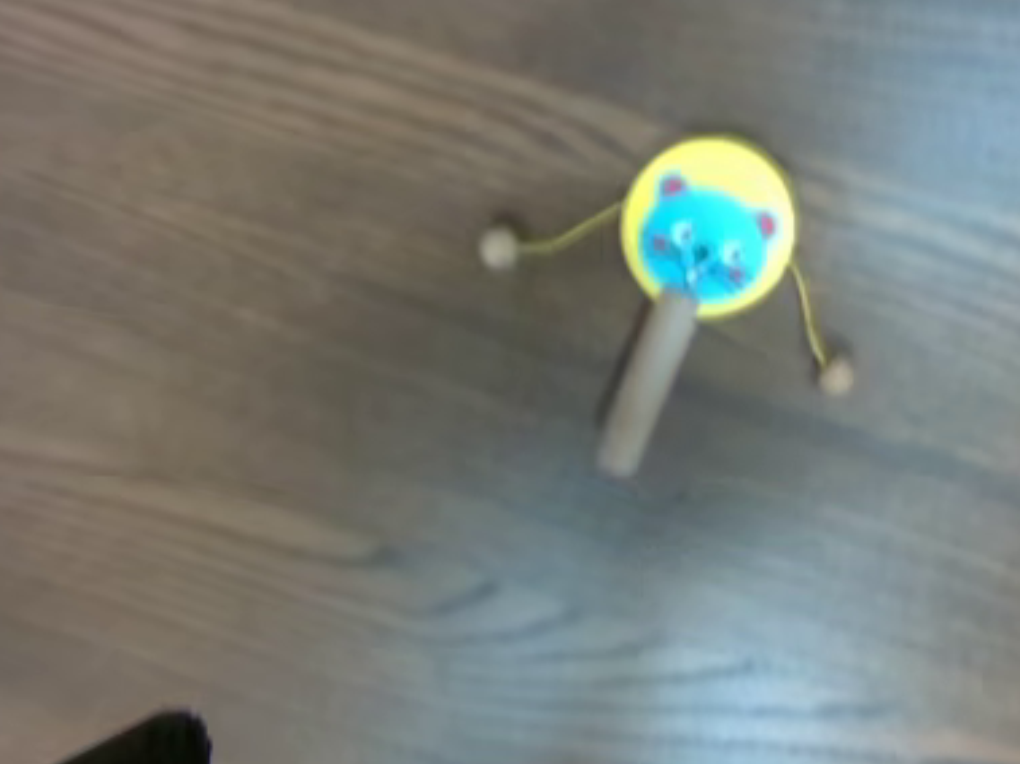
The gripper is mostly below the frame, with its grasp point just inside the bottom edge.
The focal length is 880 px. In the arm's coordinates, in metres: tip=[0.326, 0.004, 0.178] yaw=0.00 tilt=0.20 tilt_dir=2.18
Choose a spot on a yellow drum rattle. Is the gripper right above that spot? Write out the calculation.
Yellow drum rattle: at (706, 211)
Going straight down, the gripper lands at: (707, 381)
Gap right in the picture ≈ -0.002 m
Gap up in the picture ≈ 0.052 m
Picture right, in the arm's axes = (cos(yaw), sin(yaw)) = (cos(0.00), sin(0.00)) = (1.000, 0.000)
Picture up, in the arm's axes = (-sin(yaw), cos(yaw)) = (0.000, 1.000)
Move = gap right × picture right + gap up × picture up = -0.002 × (1.000, 0.000) + 0.052 × (0.000, 1.000) = (-0.002, 0.052) m
Goal = tip + move = (0.326, 0.004) + (-0.002, 0.052) = (0.324, 0.056) m
Distance to move = √((-0.002)² + 0.052²) = 0.052 m
Lined up (within 0.02 m)? 0.052 ≥ 0.02, so no
